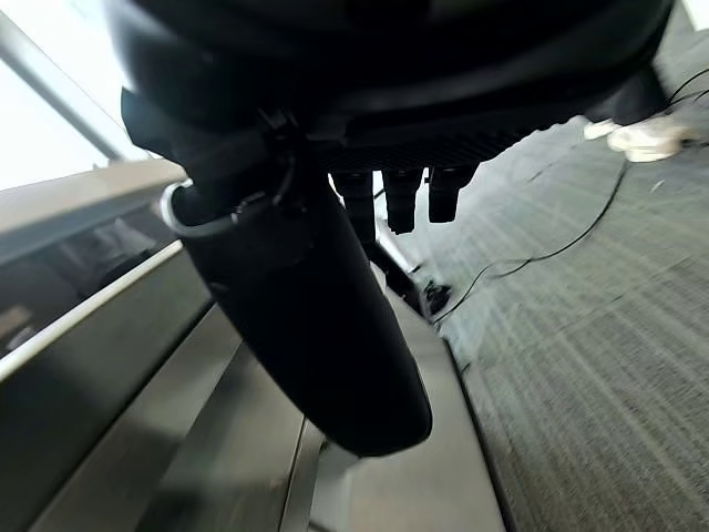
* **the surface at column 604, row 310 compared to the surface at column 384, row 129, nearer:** the surface at column 384, row 129
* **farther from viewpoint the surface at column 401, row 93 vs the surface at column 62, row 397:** the surface at column 62, row 397
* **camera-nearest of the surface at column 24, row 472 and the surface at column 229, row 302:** the surface at column 229, row 302
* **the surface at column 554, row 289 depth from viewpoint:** 81 centimetres
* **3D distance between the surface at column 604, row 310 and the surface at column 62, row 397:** 85 centimetres
